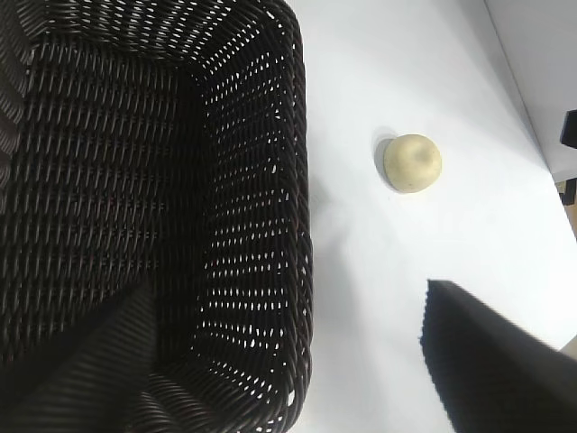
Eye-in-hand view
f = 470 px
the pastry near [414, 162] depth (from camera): 0.612 metres
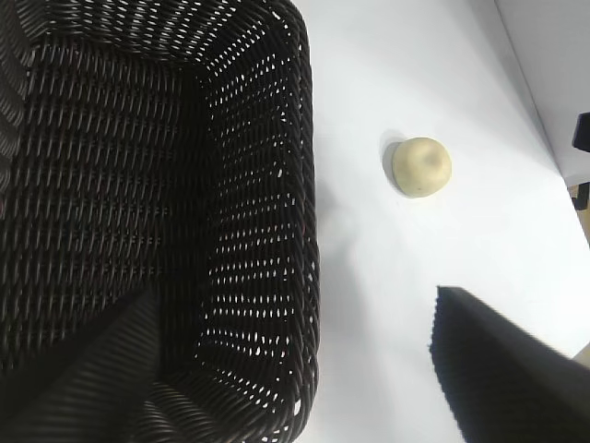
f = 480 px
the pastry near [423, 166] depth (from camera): 0.612 metres
